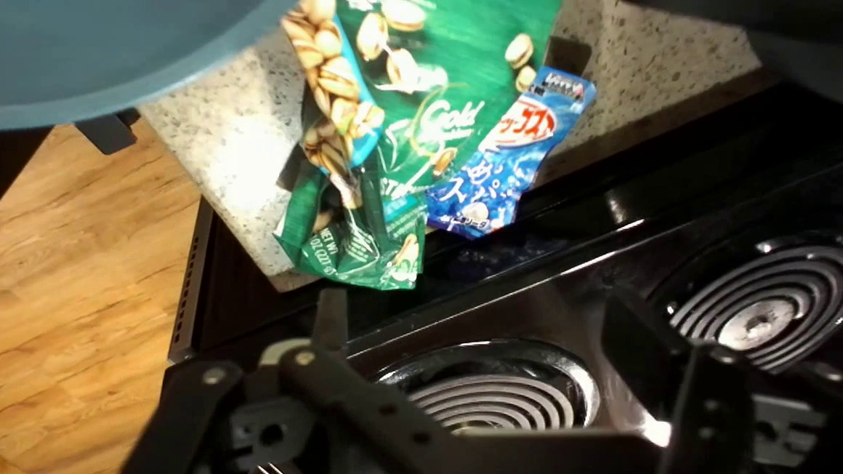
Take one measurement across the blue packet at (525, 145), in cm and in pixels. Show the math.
Physical size ~ 11.8 cm
Opposite edges: (447, 230), (587, 80)
Apparent size = sqrt((587 - 447)**2 + (230 - 80)**2) = 205 px
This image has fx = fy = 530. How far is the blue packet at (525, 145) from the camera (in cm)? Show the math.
Depth = focal length * physical size / apparent size = 530 * 11.8 / 205 = 30.5 cm
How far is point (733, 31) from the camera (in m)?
0.310
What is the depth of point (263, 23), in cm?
15.4
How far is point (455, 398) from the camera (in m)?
0.397
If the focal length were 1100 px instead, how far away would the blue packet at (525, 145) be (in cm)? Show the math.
Depth = focal length * physical size / apparent size = 1100 * 11.8 / 205 = 63.3 cm
